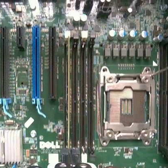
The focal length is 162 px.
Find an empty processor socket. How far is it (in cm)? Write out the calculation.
Position in the image: (127, 106)
Opposite edges: (126, 74), (126, 139)
Size in pixels = 139 - 74 = 65 px
True size ~ 8.4 cm
Distance from the camera = focal length * true size / size in pixels = 162 * 8.4 / 65 = 20.9 cm
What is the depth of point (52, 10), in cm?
20.7
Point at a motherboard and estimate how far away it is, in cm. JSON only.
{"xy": [24, 69], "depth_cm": 20.8}
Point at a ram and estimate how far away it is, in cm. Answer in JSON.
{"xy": [68, 93], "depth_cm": 20.3}
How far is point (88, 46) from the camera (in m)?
0.20
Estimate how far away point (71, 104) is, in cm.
20.7
